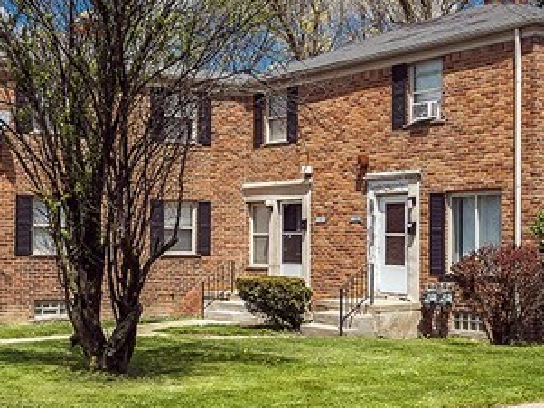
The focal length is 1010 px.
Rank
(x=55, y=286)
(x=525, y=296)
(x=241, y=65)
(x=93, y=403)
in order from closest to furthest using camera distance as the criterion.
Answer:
(x=93, y=403) → (x=241, y=65) → (x=525, y=296) → (x=55, y=286)

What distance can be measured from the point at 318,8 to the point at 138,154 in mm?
28796

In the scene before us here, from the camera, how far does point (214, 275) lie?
24779mm

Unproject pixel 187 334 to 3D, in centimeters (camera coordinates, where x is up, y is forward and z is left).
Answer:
(-242, 1888, 158)

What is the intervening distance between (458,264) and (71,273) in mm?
8350

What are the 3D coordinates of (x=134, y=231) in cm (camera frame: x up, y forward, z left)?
(-34, 1240, 169)

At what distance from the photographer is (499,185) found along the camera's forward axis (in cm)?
1863

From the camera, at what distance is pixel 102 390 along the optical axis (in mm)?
11397

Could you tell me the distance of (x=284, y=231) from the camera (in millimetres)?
24067

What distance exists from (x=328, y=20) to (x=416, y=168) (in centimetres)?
2158

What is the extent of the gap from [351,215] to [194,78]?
10041 mm

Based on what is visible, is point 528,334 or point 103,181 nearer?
point 103,181

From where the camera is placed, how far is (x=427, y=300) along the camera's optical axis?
19.4 m

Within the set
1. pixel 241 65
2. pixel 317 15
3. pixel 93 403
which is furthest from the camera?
pixel 317 15

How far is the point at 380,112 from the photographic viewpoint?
2102cm

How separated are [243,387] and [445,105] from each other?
9668 millimetres

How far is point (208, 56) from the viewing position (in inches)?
475

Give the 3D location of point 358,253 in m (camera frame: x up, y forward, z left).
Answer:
(-1.03, 21.55, -1.80)

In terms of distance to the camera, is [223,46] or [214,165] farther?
[214,165]

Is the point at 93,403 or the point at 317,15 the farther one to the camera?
the point at 317,15

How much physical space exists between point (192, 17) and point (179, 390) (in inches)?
170

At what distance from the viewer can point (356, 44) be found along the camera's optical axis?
81.8 feet

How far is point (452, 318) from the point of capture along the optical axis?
19.5m
